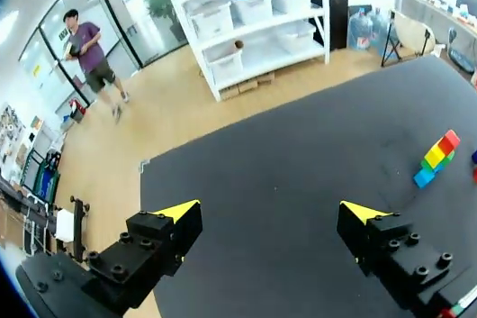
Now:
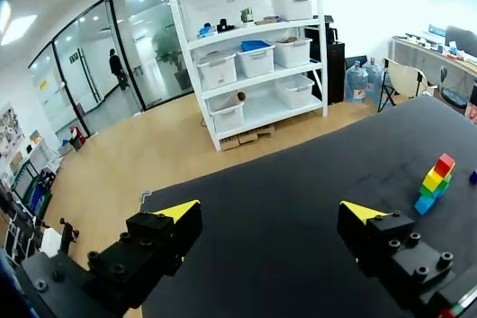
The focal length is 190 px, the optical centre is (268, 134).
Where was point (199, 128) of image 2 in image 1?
[198, 79]
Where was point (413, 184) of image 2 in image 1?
[415, 154]
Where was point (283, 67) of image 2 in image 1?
[282, 12]
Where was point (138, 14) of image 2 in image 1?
out of view
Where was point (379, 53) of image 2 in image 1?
[385, 3]
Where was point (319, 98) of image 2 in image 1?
[321, 44]
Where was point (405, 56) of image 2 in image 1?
[413, 9]
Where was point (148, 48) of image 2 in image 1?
[139, 6]
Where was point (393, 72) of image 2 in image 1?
[400, 25]
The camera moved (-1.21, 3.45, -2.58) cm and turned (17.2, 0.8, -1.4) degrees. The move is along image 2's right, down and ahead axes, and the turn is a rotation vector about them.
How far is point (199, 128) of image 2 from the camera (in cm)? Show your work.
In image 1: (198, 79)
Lens distortion: too large to triangulate
Depth by eye ≈ 203.3 cm
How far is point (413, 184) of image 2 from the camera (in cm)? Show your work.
In image 1: (415, 154)
Lens distortion: too large to triangulate
Depth by eye ≈ 33.5 cm
